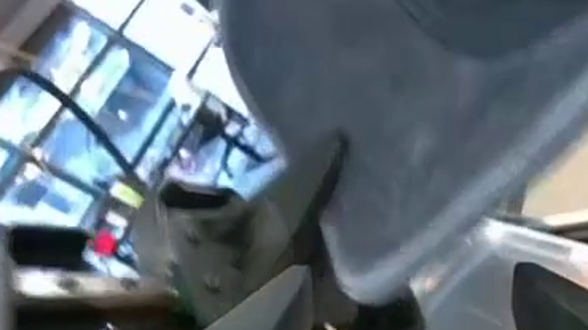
Weighing the point at 2,27 against the point at 8,233 for camera distance, the nearer is the point at 8,233.
The photo places the point at 112,118 at a depth of 14 feet.
The distance between the lens and the point at 219,133 is 14 feet.
